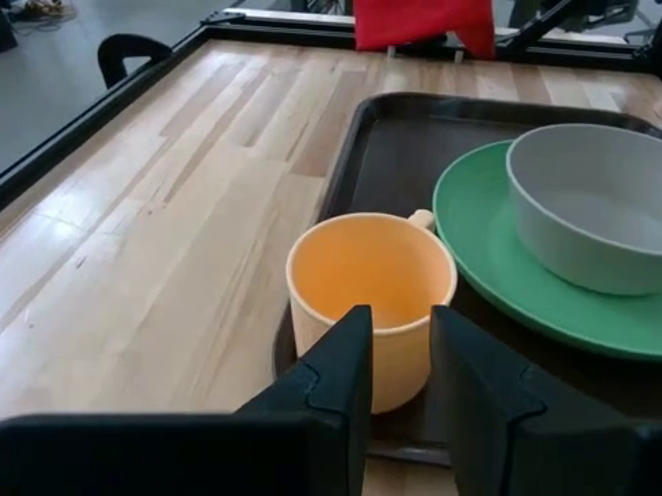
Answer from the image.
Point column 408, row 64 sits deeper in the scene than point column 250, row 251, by 312 mm.
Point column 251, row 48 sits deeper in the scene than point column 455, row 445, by 646 mm.
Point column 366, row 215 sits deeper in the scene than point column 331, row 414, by 194 mm.
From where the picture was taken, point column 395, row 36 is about 389 mm away.
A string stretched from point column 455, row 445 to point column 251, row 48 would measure 756 mm.
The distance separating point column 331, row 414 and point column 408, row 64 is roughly 708 mm.
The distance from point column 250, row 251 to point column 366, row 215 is 148 mm.
